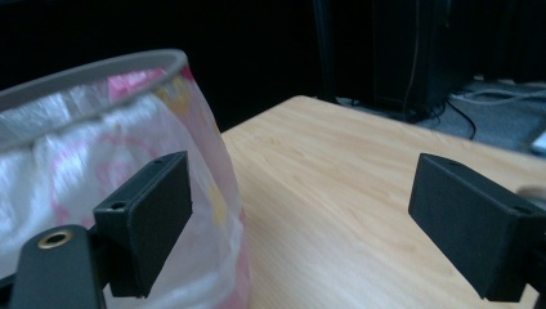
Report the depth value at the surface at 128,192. 7.1 centimeters.
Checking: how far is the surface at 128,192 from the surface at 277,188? 39.7 centimeters.
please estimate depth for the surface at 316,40 148.7 centimeters.
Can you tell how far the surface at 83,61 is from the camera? 104.3 centimeters.
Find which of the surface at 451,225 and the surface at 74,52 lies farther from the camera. The surface at 74,52.
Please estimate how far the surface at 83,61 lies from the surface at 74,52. 3.9 centimeters.
